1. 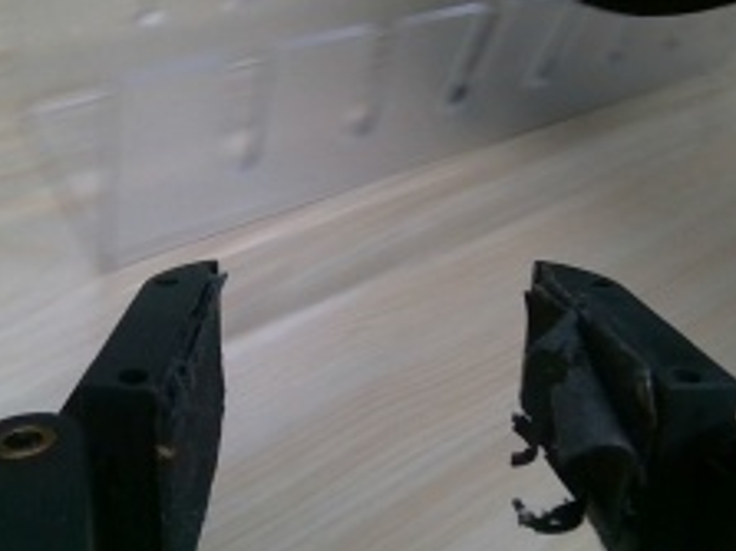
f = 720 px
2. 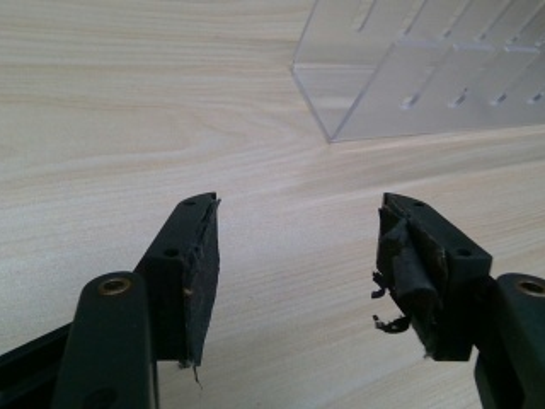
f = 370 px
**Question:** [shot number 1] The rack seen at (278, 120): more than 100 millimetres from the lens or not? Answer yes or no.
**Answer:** yes

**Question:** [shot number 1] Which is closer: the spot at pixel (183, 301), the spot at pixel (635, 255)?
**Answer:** the spot at pixel (183, 301)

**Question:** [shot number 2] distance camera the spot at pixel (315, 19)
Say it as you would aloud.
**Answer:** two hundred sixteen millimetres

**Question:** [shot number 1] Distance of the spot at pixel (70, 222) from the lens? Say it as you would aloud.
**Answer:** one hundred ninety-eight millimetres

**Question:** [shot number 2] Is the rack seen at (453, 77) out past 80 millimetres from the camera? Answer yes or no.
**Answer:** yes

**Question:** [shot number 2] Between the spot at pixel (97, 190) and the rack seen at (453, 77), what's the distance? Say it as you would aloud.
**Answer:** one hundred eighty-six millimetres

